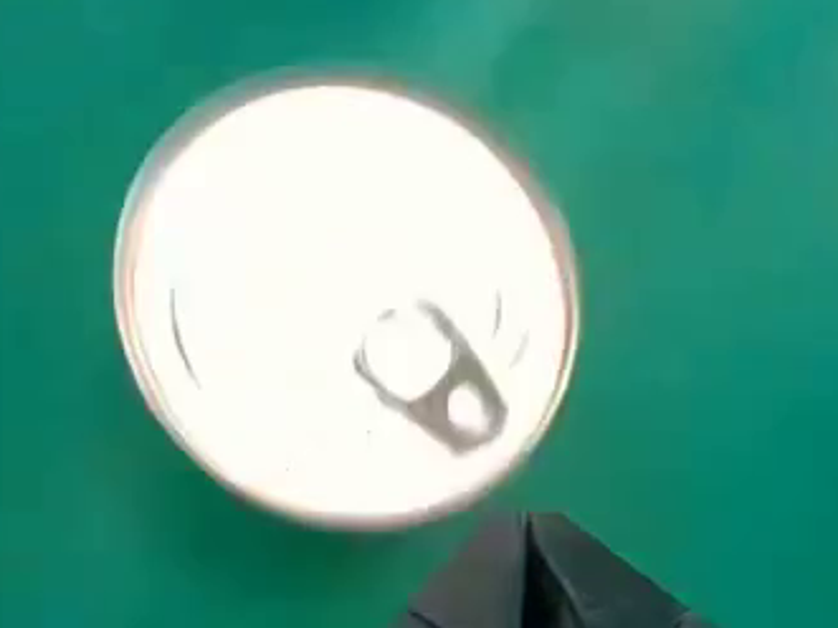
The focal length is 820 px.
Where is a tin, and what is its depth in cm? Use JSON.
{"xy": [350, 264], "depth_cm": 15.1}
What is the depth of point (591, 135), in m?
0.219
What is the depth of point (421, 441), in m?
0.147
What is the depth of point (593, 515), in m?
0.200
